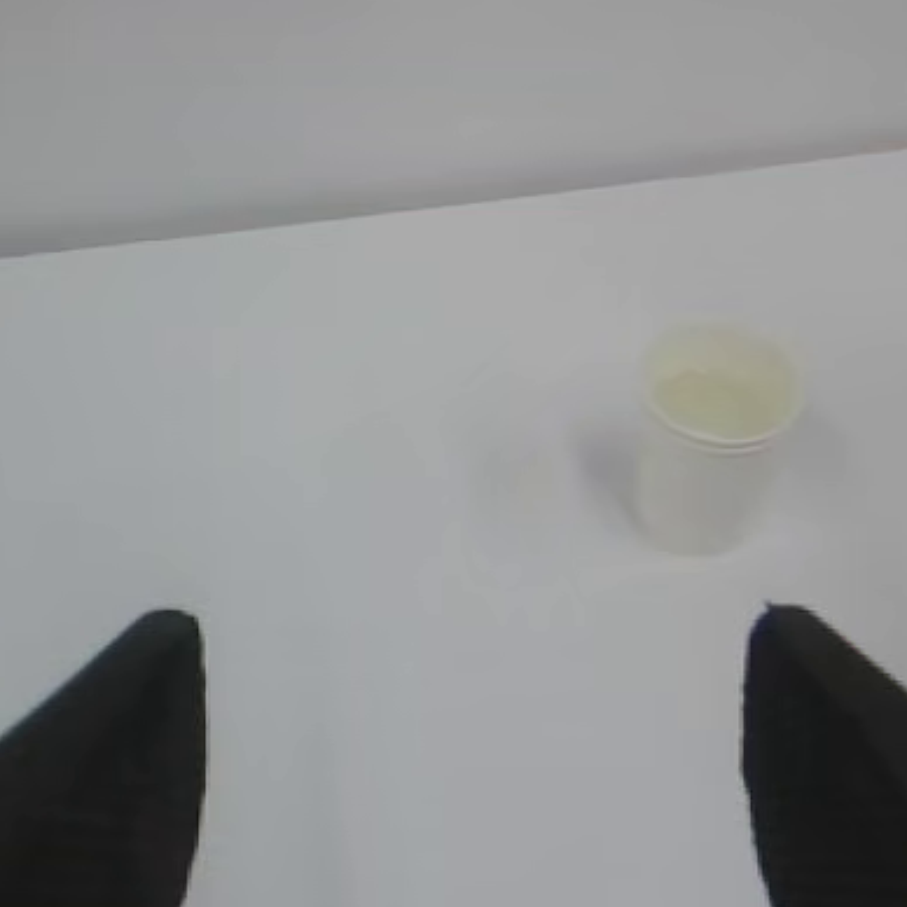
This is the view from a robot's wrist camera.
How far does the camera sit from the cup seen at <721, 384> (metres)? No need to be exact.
It's 0.49 m away.
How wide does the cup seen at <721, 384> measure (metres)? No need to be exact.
0.05 m, roughly.
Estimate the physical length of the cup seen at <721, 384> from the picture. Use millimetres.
Roughly 100 mm.
